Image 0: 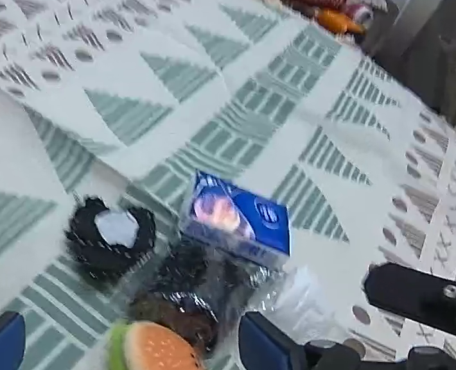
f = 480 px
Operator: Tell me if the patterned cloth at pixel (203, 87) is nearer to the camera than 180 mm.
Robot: nope
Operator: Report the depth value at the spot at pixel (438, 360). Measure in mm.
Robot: 91
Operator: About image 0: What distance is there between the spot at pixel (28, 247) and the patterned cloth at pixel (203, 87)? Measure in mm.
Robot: 236
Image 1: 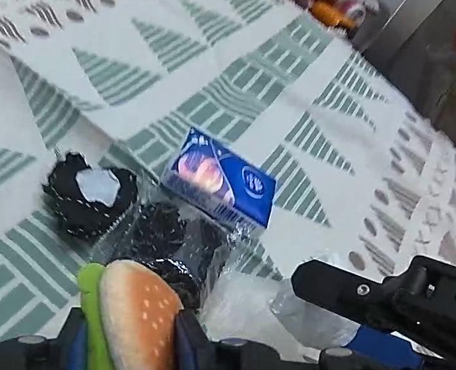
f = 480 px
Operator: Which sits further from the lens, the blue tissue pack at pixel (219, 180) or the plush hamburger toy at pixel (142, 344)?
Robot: blue tissue pack
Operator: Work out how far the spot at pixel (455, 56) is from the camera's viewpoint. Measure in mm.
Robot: 846
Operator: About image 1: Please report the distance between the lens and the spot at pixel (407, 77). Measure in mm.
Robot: 975
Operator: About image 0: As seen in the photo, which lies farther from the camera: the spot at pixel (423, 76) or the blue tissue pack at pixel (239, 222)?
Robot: spot at pixel (423, 76)
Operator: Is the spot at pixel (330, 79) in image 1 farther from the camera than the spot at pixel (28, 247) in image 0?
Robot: yep
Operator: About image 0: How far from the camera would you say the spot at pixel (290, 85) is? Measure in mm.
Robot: 492
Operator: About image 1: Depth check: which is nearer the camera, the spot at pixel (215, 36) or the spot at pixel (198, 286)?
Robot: spot at pixel (198, 286)
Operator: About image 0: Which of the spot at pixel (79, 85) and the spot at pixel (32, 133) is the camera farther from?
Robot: spot at pixel (79, 85)
